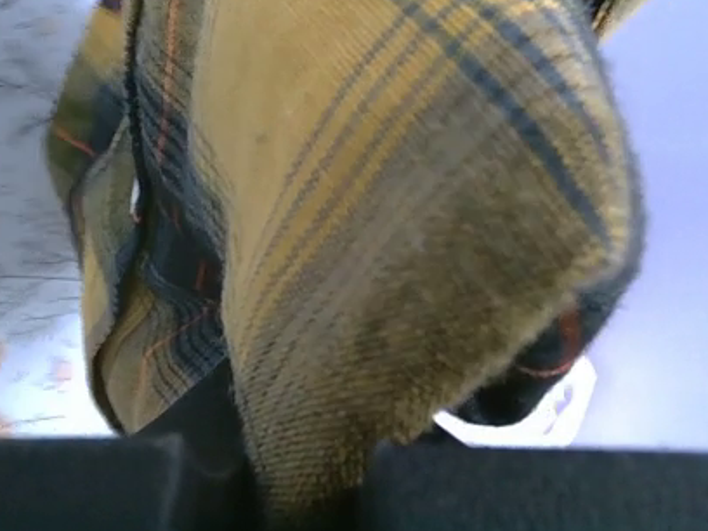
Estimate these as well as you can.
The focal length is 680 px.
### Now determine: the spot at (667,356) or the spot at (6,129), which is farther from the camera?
The farther one is the spot at (667,356).

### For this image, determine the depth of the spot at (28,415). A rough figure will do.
Maybe 34 centimetres.

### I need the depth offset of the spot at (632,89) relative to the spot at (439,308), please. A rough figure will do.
Around 47 centimetres deeper.

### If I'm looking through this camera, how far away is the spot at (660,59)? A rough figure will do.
53 centimetres, roughly.

